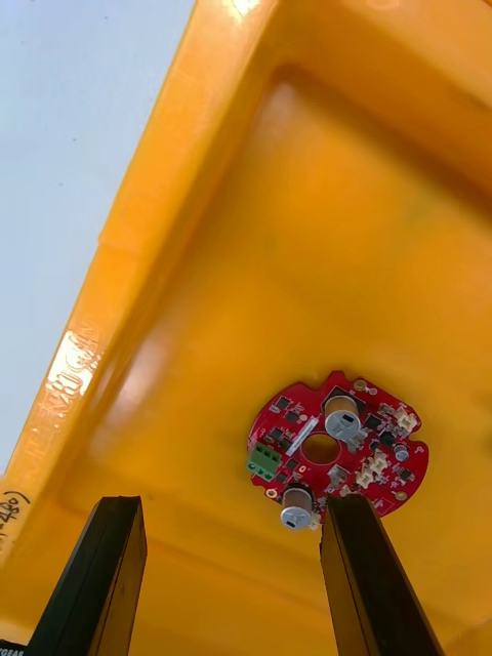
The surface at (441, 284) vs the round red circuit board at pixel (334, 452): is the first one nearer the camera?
yes
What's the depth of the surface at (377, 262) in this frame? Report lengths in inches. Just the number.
7.0
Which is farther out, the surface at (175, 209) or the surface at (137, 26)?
surface at (137, 26)
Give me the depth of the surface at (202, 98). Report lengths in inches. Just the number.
3.8
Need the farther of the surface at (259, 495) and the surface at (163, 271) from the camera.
surface at (259, 495)
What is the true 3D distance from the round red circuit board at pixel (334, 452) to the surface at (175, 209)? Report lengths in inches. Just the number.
6.3
